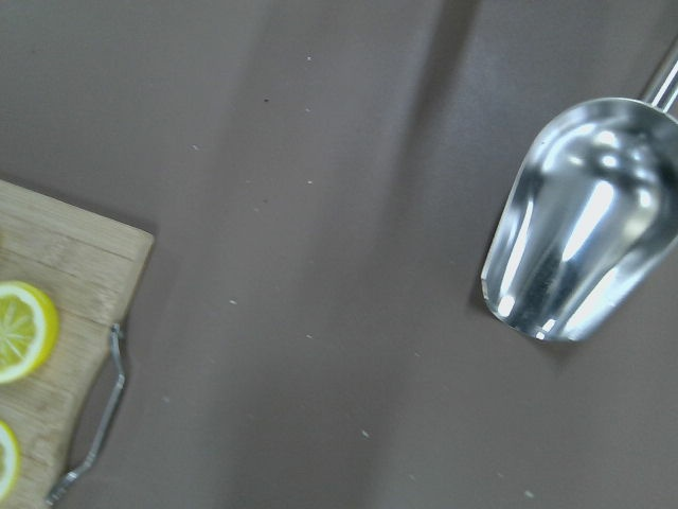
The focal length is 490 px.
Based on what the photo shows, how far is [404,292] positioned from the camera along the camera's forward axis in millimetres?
319

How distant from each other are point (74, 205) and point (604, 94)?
374mm

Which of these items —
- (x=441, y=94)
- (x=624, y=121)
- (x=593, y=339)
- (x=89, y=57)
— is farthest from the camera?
(x=89, y=57)

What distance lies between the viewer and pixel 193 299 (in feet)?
1.075

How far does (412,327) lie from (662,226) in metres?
0.157

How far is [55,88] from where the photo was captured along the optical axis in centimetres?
36.1

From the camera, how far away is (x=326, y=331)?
318 mm

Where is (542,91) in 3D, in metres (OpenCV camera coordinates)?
(0.139, -0.110, 0.335)

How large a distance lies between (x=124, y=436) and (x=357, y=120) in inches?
10.25

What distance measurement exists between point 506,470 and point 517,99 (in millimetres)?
241

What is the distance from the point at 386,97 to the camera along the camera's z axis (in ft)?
1.121

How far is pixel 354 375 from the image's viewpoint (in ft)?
1.025

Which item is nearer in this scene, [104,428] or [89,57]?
[104,428]

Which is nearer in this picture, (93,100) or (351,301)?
(351,301)

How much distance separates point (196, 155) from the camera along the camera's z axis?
34.4 cm

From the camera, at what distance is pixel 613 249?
11.33 inches

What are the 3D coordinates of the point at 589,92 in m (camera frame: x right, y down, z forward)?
(0.170, -0.109, 0.333)

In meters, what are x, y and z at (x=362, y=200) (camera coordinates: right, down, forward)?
(0.015, -0.035, 0.331)

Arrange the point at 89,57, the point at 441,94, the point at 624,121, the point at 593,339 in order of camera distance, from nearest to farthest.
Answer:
the point at 624,121 < the point at 593,339 < the point at 441,94 < the point at 89,57

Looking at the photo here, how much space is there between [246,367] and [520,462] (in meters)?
0.180

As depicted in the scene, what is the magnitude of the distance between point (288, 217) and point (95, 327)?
141 millimetres

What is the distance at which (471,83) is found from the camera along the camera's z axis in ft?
1.113
